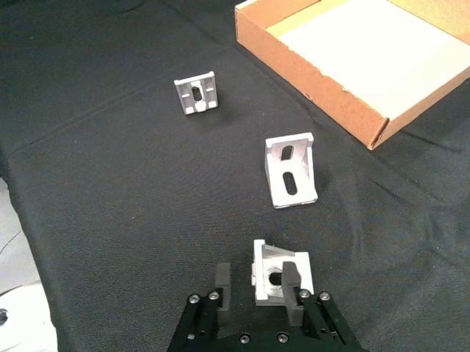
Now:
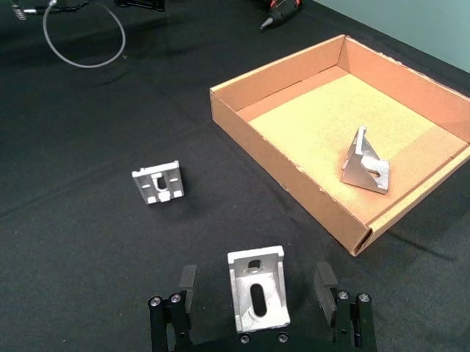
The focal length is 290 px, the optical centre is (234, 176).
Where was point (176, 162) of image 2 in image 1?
[211, 72]
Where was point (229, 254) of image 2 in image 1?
[267, 140]
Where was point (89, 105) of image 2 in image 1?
[117, 32]
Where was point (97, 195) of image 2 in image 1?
[139, 109]
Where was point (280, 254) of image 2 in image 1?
[310, 139]
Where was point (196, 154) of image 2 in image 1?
[224, 72]
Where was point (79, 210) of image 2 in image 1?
[126, 122]
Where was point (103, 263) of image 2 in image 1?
[154, 162]
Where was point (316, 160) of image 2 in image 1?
[337, 73]
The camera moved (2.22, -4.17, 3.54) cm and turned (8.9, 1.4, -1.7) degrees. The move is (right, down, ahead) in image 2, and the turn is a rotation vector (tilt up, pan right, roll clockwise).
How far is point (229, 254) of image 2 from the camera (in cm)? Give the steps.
In image 1: (267, 140)
Lens distortion: small
With the camera's turn undone = (267, 140) rotated by (-8.9, -1.4, 1.7) degrees = (260, 186)
Shift in y = 186 − 254 = -68 px
Pixels from centre = 186 − 176 = 10 px
Depth = (focal length × move down − pixels from centre × move ahead) ÷ shift = (290 × (-4.17) − 10 × 3.54) ÷ (-68) = (-1209.3 − 35.4) ÷ (-68) = -1244.7 ÷ (-68) = 18.3 cm
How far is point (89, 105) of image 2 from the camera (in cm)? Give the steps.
In image 1: (117, 32)
Lens distortion: small
With the camera's turn undone = (117, 32) rotated by (-8.9, -1.4, 1.7) degrees = (120, 80)
Shift in x = 120 − 89 = 31 px
Pixels from centre = 120 − 234 = -114 px
Depth = (focal length × move right − pixels from centre × move ahead) ÷ shift = (290 × 2.22 − (-114) × 3.54) ÷ 31 = (643.8 − (-403.56)) ÷ 31 = 1047.36 ÷ 31 = 33.8 cm
